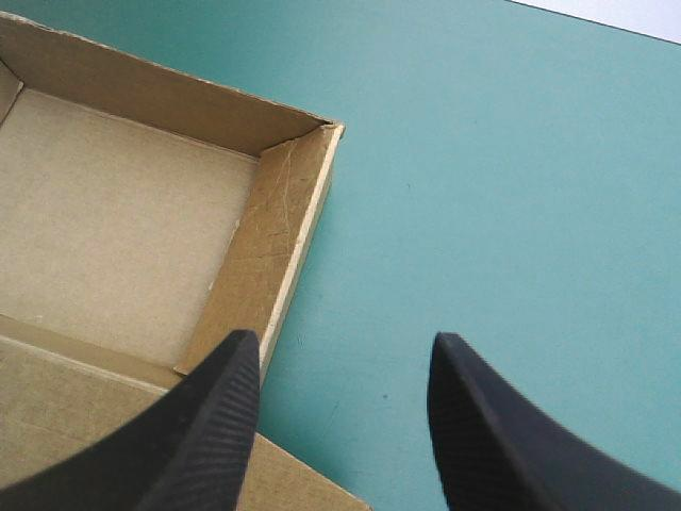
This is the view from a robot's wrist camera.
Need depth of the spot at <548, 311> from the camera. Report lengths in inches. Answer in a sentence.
Seen from the camera, the spot at <548, 311> lies at a depth of 16.6 inches.

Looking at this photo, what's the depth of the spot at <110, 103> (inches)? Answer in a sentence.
In camera coordinates, the spot at <110, 103> has a depth of 16.6 inches.

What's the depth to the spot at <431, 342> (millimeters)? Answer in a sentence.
The range from the camera to the spot at <431, 342> is 408 millimeters.

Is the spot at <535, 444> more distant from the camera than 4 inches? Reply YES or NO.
NO

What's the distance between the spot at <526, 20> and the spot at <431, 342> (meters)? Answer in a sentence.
As the crow flies, the spot at <526, 20> to the spot at <431, 342> is 0.325 meters.

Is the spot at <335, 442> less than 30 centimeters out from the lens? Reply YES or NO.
NO

